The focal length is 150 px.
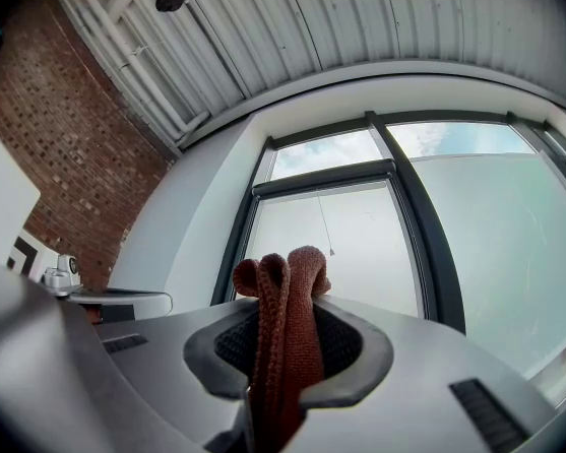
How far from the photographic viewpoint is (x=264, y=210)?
3.286ft

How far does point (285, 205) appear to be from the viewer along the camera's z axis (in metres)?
0.951

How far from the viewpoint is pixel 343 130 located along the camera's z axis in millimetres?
1110

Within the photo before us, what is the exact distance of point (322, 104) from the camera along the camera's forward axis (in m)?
1.012

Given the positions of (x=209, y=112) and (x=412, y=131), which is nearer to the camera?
(x=412, y=131)

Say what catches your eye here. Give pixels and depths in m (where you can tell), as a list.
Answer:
- ribbed white ceiling (377, 21)
- rust-brown knitted cloth (279, 297): 0.075 m

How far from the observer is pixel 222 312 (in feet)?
0.254

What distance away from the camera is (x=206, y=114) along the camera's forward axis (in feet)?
4.670

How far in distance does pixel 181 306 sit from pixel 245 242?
0.430 metres

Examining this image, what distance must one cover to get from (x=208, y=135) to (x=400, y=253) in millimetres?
1998

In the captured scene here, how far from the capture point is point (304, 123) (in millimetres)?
1183

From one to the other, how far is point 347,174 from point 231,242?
28.08 inches

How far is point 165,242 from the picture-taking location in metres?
0.627

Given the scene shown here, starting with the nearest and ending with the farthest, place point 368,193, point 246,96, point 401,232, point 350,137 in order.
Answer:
point 401,232 < point 368,193 < point 350,137 < point 246,96

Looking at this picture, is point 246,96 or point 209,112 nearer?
point 246,96

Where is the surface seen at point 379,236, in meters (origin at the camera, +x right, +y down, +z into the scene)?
(0.437, 0.049, 0.620)

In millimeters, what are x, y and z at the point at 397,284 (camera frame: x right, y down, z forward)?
(448, 239, 496)

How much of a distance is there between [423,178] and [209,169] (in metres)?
1.243
